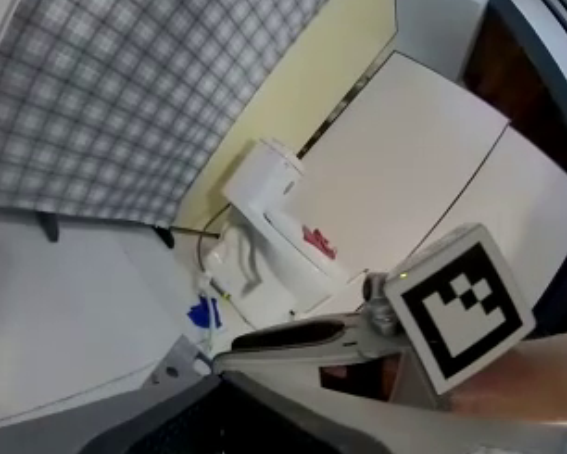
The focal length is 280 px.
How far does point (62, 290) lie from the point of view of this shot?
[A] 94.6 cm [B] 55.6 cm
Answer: [B]
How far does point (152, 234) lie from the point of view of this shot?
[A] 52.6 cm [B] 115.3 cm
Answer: [B]
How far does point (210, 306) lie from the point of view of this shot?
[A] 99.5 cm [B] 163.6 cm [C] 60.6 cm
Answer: [A]
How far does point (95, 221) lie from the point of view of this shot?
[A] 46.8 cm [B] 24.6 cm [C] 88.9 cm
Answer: [C]
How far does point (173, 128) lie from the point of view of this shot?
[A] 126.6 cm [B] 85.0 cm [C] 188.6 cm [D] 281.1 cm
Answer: [B]
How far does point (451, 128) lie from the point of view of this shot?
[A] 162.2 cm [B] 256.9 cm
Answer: [A]
